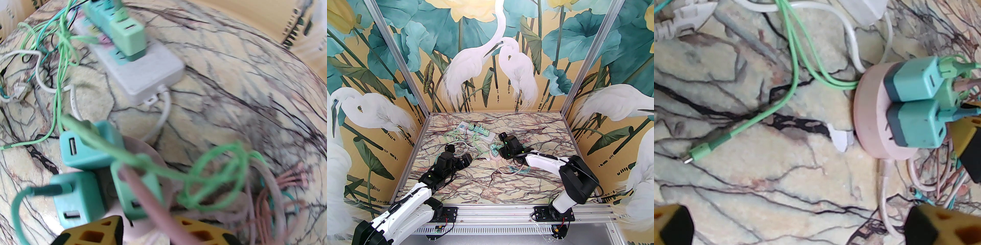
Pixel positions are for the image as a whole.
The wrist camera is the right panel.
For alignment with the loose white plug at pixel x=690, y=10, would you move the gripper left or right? left
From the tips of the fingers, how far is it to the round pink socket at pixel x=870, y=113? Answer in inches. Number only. 7.1
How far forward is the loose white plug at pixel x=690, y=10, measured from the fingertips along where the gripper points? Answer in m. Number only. 0.118
